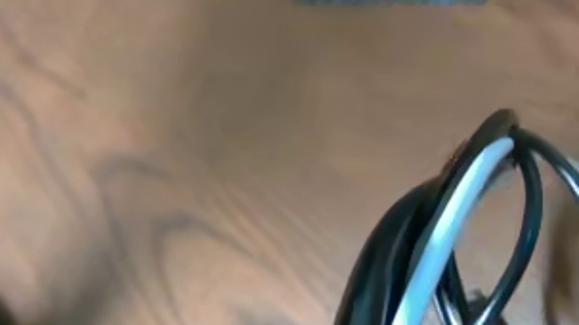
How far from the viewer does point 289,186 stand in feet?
1.27

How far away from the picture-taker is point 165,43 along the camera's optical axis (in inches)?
19.91

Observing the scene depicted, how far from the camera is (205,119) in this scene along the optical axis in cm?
45.1

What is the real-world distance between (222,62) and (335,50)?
99 millimetres

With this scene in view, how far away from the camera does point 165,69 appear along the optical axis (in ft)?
1.63

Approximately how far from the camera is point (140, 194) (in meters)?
0.47

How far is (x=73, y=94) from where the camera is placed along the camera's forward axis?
22.27 inches

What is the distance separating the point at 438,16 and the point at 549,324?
0.18 m

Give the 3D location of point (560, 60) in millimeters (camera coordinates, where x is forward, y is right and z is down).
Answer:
(304, 134, -50)

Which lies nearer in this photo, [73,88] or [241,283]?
[241,283]

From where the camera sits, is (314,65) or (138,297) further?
(138,297)

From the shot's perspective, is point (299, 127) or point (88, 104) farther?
point (88, 104)

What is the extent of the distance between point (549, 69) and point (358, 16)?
0.13 m

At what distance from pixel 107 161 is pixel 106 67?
8.8 centimetres

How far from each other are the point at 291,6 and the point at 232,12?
0.180 feet

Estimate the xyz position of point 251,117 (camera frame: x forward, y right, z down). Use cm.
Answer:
(42.4, -2.5, -2.9)

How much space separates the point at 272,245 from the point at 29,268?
0.867ft

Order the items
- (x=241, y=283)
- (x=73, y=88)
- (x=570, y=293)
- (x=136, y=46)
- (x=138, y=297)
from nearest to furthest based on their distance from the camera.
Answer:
(x=570, y=293) → (x=241, y=283) → (x=138, y=297) → (x=136, y=46) → (x=73, y=88)

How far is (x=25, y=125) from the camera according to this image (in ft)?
1.98

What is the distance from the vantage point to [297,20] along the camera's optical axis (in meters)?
0.42

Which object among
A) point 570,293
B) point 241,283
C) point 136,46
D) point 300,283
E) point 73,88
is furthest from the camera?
point 73,88

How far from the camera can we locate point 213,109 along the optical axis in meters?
0.45

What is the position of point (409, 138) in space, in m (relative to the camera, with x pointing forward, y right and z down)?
(0.343, 0.067, -0.013)
